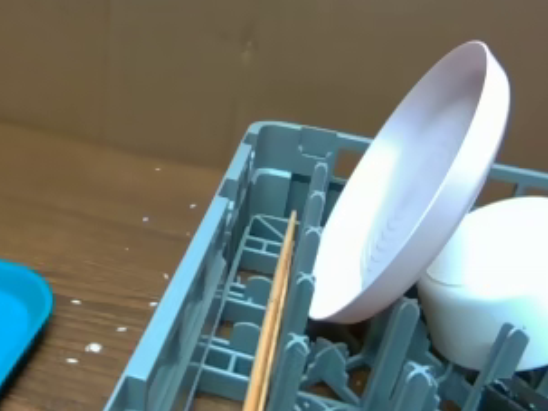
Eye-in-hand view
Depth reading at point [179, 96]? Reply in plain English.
Point [179, 96] sits about 63.2 centimeters away.

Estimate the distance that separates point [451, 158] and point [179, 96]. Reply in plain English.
Looks like 35.4 centimeters.

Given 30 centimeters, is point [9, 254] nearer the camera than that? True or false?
False.

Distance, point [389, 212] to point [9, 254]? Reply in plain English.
approx 28.5 centimeters

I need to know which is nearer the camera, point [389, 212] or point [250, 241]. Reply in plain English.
Point [389, 212] is the nearer one.

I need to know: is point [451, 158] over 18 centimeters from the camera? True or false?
True.

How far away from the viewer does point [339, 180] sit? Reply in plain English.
I'd say 51.6 centimeters.

